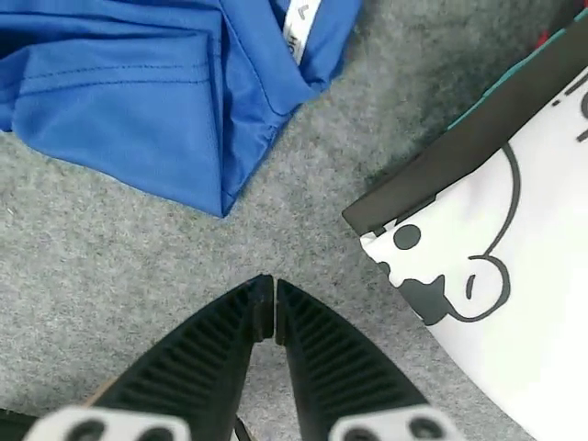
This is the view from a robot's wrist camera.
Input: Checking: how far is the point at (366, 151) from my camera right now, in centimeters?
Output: 20.5 centimeters.
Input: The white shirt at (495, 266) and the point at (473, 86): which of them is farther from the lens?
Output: The point at (473, 86) sits farther back.
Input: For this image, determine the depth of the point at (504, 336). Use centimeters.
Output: Roughly 16.6 centimeters.
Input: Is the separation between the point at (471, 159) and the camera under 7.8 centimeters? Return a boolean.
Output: False
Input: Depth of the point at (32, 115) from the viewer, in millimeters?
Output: I'd estimate 179 millimeters.
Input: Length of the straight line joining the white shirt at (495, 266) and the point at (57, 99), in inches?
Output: They're about 7.6 inches apart.
